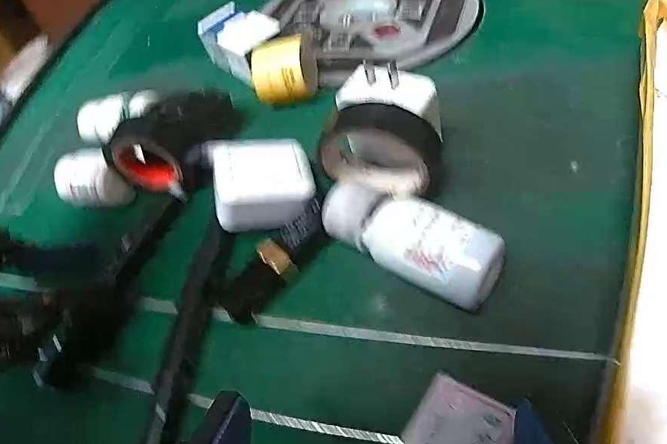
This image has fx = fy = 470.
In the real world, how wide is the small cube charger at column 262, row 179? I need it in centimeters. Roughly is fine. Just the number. 5
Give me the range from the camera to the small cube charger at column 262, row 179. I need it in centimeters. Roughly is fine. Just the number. 22
